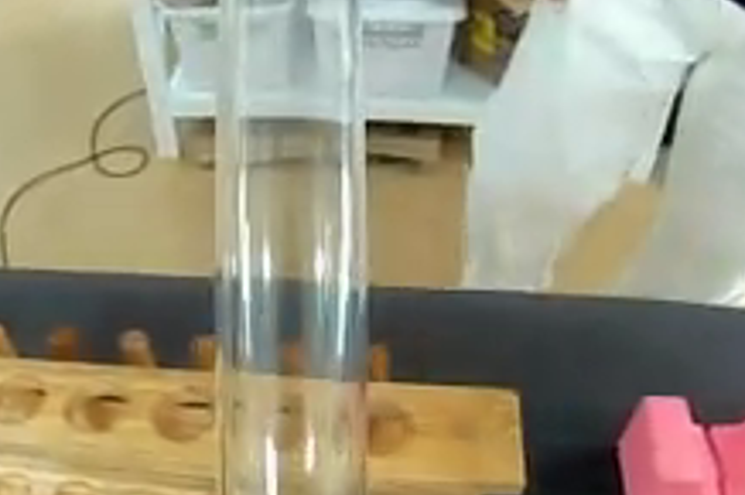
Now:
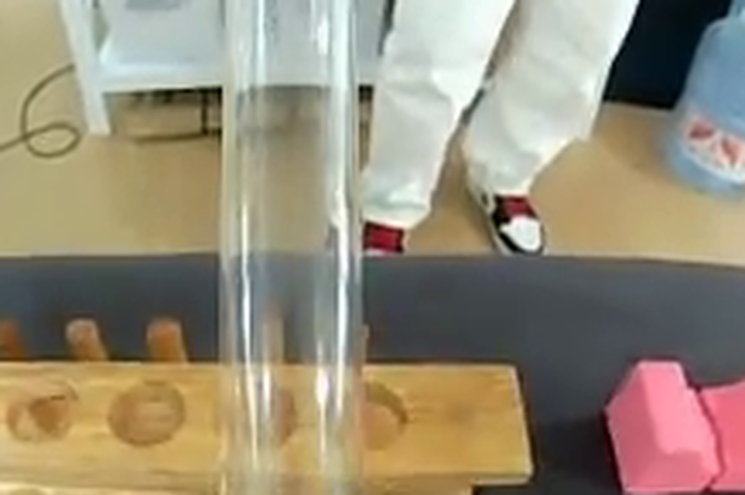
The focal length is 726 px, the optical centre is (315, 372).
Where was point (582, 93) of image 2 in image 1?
[643, 140]
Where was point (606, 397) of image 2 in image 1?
[618, 430]
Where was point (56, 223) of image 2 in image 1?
[121, 243]
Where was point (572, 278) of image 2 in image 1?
[591, 316]
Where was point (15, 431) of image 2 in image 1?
[69, 425]
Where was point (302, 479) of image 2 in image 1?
moved
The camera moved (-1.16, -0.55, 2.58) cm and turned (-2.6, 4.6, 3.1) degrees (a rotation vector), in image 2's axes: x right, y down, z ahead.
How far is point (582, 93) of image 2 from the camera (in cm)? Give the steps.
Match in image 1: (643, 140)
Lens distortion: too large to triangulate
Depth ≈ 113.5 cm
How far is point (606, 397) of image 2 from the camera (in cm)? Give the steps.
Match in image 1: (618, 430)
Lens distortion: too large to triangulate
Depth ≈ 30.1 cm
